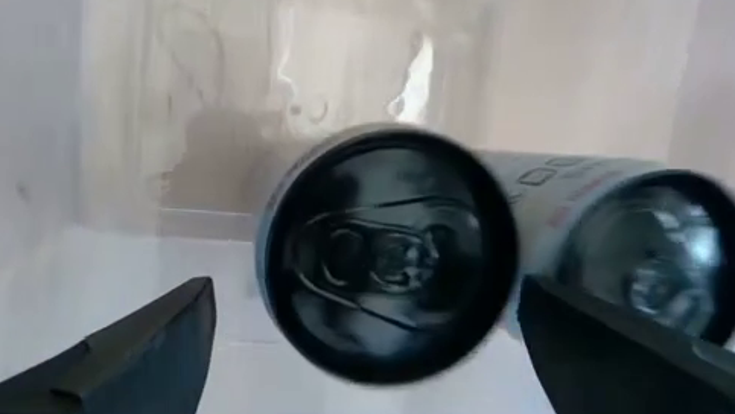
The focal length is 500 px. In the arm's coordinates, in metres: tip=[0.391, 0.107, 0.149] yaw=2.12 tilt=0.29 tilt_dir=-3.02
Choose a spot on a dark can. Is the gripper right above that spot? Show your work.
Dark can: at (387, 254)
Spot straight below the gripper: (370, 307)
Error right in the image ≈ 0.002 m
Error up in the image ≈ 0.013 m
Image right, in the arm's axes = (cos(yaw), sin(yaw)) = (cos(2.12), sin(2.12)) = (-0.522, 0.853)
Image up, in the arm's axes = (-sin(yaw), cos(yaw)) = (-0.853, -0.522)
Move = error right × image right + error up × image up = 0.002 × (-0.522, 0.853) + 0.013 × (-0.853, -0.522) = (-0.012, -0.005) m
Target = tip + move = (0.391, 0.107) + (-0.012, -0.005) = (0.379, 0.102) m
Distance to move = √((-0.012)² + (-0.005)²) = 0.013 m
Lined up (within 0.02 m)? 0.013 < 0.02, so yes
